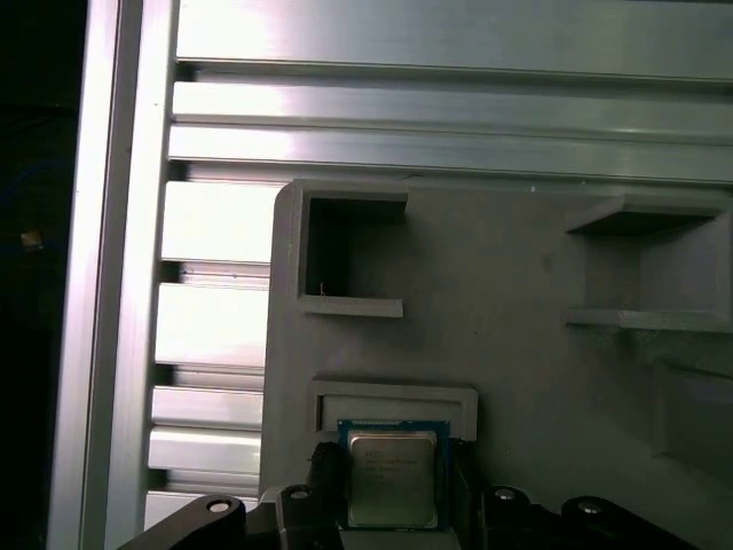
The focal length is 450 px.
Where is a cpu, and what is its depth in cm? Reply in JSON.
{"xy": [393, 472], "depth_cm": 15.0}
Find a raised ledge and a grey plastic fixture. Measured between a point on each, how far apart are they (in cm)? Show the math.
Raised ledge: at (395, 405), depth ≈ 15.7 cm
Grey plastic fixture: at (515, 287), depth ≈ 16.6 cm
Difference in the image plane ≈ 6.0 cm
Depth difference = 16.6 - 15.7 = 0.9 cm
Total distance = √(difference in the image plane² + depth difference²) = √(6.0² + 0.9²) = 6.1 cm
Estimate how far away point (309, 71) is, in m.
0.181
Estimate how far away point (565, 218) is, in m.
0.166
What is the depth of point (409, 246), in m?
0.168
